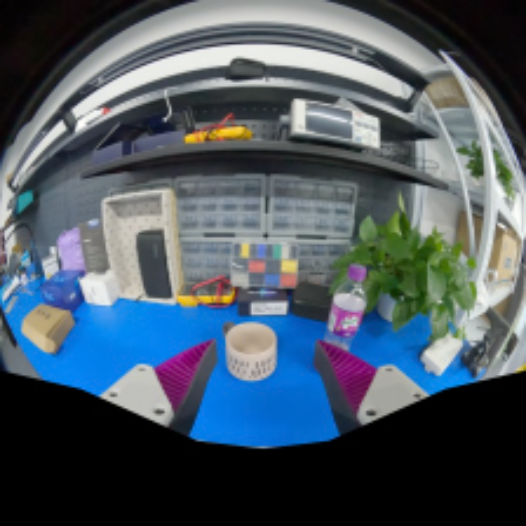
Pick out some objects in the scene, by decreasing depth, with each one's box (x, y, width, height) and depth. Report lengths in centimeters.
1. clear plastic drawer organizer: [174, 174, 91, 63], 58.0 cm
2. black box: [237, 289, 52, 28], 55.0 cm
3. black box: [136, 230, 35, 68], 52.8 cm
4. black box: [291, 282, 42, 40], 52.8 cm
5. black box: [77, 218, 33, 54], 52.5 cm
6. white box: [80, 270, 40, 35], 51.7 cm
7. beige ceramic mug: [223, 322, 54, 58], 42.6 cm
8. plastic bottle: [324, 265, 42, 85], 30.3 cm
9. green potted plant: [331, 195, 146, 145], 27.4 cm

